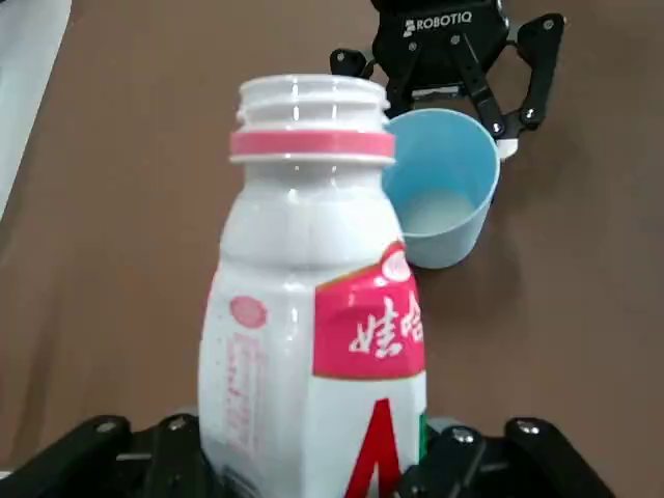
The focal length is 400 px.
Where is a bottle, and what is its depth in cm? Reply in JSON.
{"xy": [313, 343], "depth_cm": 8.4}
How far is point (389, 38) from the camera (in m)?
0.26
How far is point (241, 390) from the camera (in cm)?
9.0
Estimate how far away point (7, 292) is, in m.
0.39
